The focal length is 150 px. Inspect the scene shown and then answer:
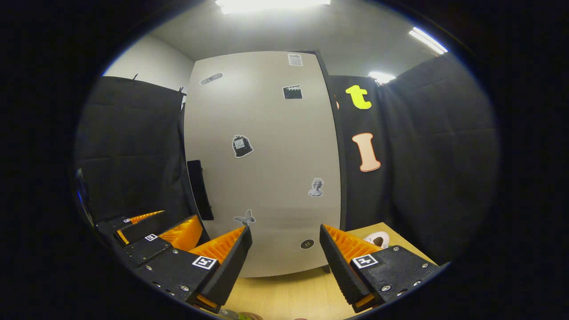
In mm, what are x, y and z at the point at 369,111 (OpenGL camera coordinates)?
(685, 478, -933)

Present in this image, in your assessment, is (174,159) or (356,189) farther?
(356,189)

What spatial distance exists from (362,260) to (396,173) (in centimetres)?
105.6

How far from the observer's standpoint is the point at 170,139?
1.970ft

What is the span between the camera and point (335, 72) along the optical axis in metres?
1.10

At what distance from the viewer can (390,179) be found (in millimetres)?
826

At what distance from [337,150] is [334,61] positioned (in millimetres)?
1621

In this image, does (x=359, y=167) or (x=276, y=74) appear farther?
(x=359, y=167)

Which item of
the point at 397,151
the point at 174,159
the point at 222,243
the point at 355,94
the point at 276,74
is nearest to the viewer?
the point at 222,243

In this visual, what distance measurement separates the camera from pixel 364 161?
0.88 metres

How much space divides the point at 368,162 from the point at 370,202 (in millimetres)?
322

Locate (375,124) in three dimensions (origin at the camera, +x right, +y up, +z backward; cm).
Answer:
(71.4, 35.1, -90.8)

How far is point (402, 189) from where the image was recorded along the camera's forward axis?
72.3 cm

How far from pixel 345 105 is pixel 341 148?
2.900ft

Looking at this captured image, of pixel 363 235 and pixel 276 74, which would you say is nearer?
pixel 276 74

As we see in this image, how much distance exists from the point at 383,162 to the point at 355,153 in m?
0.24

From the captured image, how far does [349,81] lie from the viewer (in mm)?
1005

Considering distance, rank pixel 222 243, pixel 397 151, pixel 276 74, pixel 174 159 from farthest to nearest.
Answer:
pixel 397 151, pixel 174 159, pixel 276 74, pixel 222 243

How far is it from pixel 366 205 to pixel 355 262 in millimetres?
971

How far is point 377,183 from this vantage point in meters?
0.84

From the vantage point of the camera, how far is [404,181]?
2.359 feet

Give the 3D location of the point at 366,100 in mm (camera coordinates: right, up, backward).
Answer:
(695, 615, -954)

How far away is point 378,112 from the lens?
0.92m
